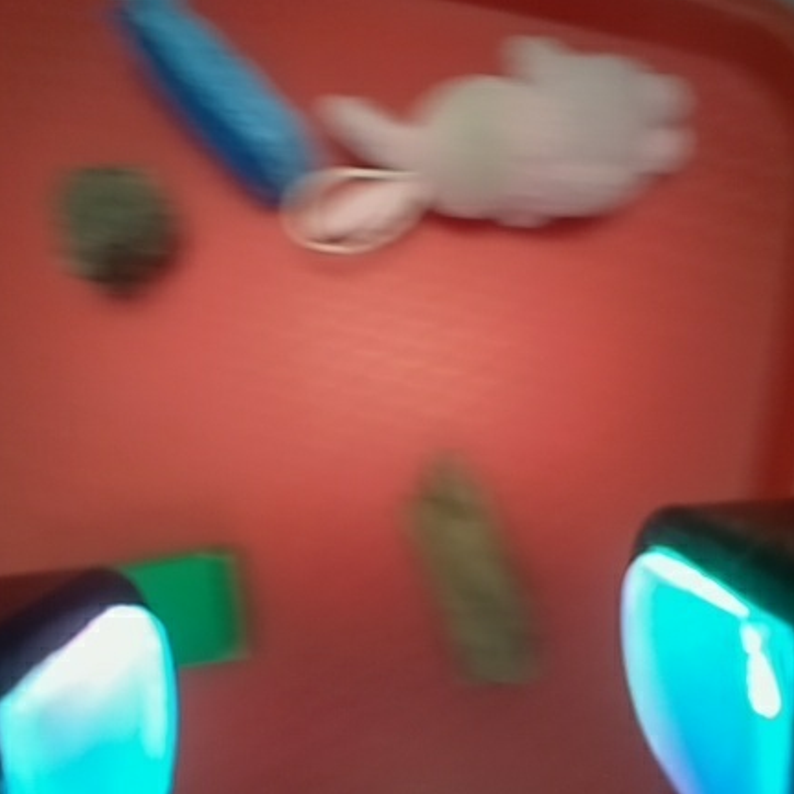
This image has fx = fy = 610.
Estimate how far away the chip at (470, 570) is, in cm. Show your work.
Physical span ~ 6.5 cm
Edge pixels: (432, 467), (512, 682)
Apparent span = sqrt((512 - 432)**2 + (682 - 467)**2) = 229 px
Depth = focal length * physical span / apparent span = 610 * 6.5 / 229 = 17.3 cm
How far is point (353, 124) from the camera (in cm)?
17.3
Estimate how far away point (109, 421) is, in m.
0.179
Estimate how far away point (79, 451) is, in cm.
17.8
